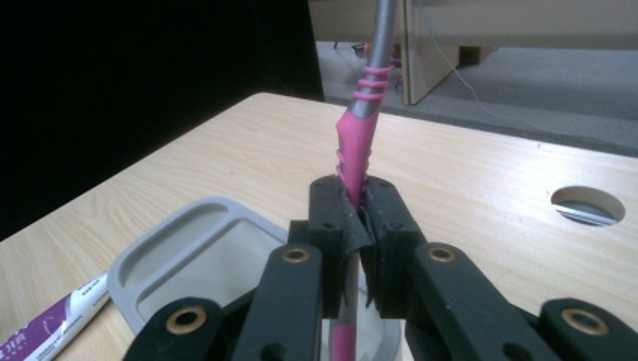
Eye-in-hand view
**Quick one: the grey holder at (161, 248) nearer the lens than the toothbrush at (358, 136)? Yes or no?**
no

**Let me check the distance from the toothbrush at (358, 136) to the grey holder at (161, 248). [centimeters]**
15.3 centimeters

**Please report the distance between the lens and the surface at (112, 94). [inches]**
30.4 inches

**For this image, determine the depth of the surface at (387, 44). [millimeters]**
86 millimeters

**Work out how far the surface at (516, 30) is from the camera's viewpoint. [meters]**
1.212 meters

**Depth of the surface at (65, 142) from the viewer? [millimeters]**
724 millimeters

